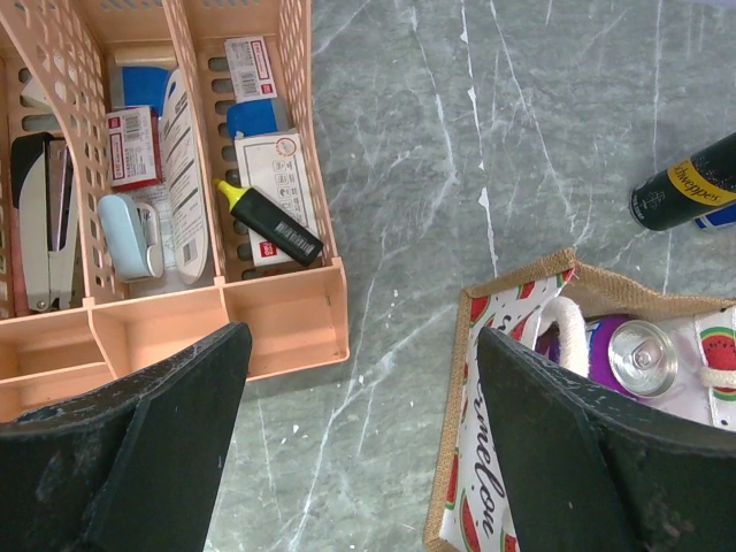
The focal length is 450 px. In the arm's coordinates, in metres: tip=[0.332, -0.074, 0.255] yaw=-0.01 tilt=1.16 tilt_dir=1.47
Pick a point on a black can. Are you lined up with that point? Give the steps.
Black can: pixel (696, 186)
Where the gripper would land if lowered straight down: (313, 379)
Error right in the picture ≈ 0.328 m
Error up in the picture ≈ 0.168 m
Picture right, in the arm's axes = (cos(yaw), sin(yaw)) = (cos(-0.01), sin(-0.01)) = (1.000, -0.010)
Picture up, in the arm's axes = (-sin(yaw), cos(yaw)) = (0.010, 1.000)
Move = error right × picture right + error up × picture up = 0.328 × (1.000, -0.010) + 0.168 × (0.010, 1.000) = (0.330, 0.165) m
Goal = tip + move = (0.332, -0.074) + (0.330, 0.165) = (0.662, 0.091) m
Length of the move = √(0.330² + 0.165²) = 0.369 m
Lined up (within 0.02 m)? 0.369 ≥ 0.02, so no
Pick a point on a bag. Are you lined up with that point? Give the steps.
Bag: pixel (468, 518)
Where the gripper would land if lowered straight down: (313, 379)
Error right in the picture ≈ 0.110 m
Error up in the picture ≈ -0.100 m
Picture right, in the arm's axes = (cos(yaw), sin(yaw)) = (cos(-0.01), sin(-0.01)) = (1.000, -0.010)
Picture up, in the arm's axes = (-sin(yaw), cos(yaw)) = (0.010, 1.000)
Move = error right × picture right + error up × picture up = 0.110 × (1.000, -0.010) + (-0.100) × (0.010, 1.000) = (0.109, -0.101) m
Goal = tip + move = (0.332, -0.074) + (0.109, -0.101) = (0.441, -0.175) m
Length of the move = √(0.109² + (-0.101)²) = 0.149 m
Lined up (within 0.02 m)? 0.149 ≥ 0.02, so no
